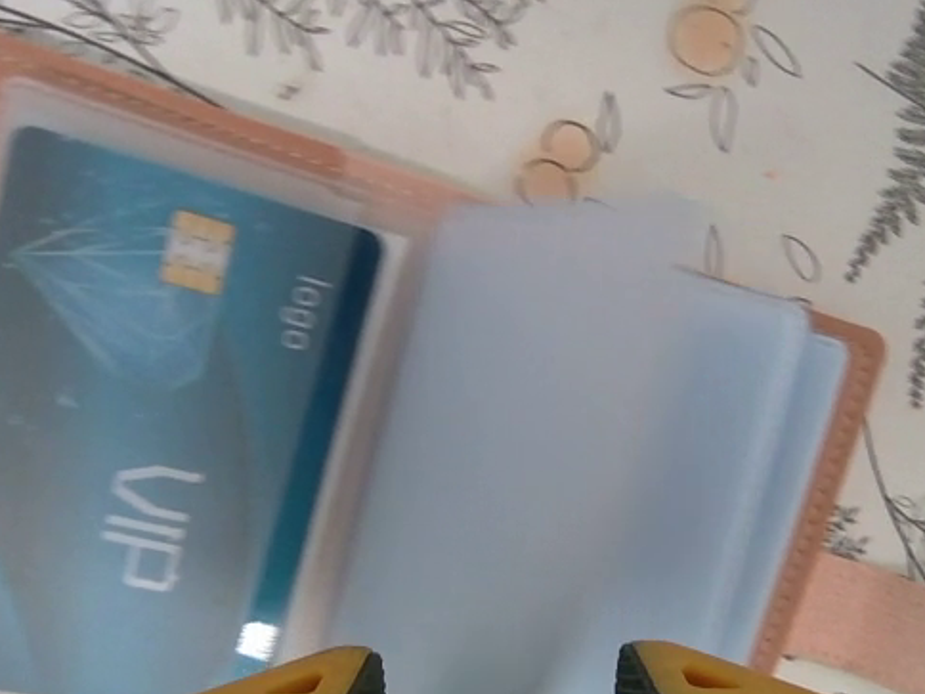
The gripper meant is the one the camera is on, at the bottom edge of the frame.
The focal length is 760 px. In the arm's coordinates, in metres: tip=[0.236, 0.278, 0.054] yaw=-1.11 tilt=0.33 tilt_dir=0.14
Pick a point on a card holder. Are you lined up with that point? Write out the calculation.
Card holder: at (773, 599)
Where the gripper would land: (480, 589)
Offset right in the picture: about 0.057 m
Offset up in the picture: about -0.009 m
Picture right, in the arm's axes = (cos(yaw), sin(yaw)) = (cos(-1.11), sin(-1.11)) = (0.445, -0.896)
Picture up, in the arm's axes = (-sin(yaw), cos(yaw)) = (0.896, 0.445)
Move = offset right * picture right + offset up * picture up = 0.057 * (0.445, -0.896) + (-0.009) * (0.896, 0.445) = (0.017, -0.055) m
Goal = tip + move = (0.236, 0.278) + (0.017, -0.055) = (0.253, 0.223) m
Distance to move = sqrt(0.017^2 + (-0.055)^2) = 0.058 m
Lined up (within 0.02 m)? 0.058 >= 0.02, so no
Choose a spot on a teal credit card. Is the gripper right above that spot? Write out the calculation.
Teal credit card: at (165, 333)
Where the gripper would land: (480, 589)
Offset right in the picture: about -0.048 m
Offset up in the picture: about 0.043 m
Picture right, in the arm's axes = (cos(yaw), sin(yaw)) = (cos(-1.11), sin(-1.11)) = (0.445, -0.896)
Picture up, in the arm's axes = (-sin(yaw), cos(yaw)) = (0.896, 0.445)
Move = offset right * picture right + offset up * picture up = -0.048 * (0.445, -0.896) + 0.043 * (0.896, 0.445) = (0.017, 0.062) m
Goal = tip + move = (0.236, 0.278) + (0.017, 0.062) = (0.253, 0.340) m
Distance to move = sqrt(0.017^2 + 0.062^2) = 0.064 m
Lined up (within 0.02 m)? 0.064 >= 0.02, so no
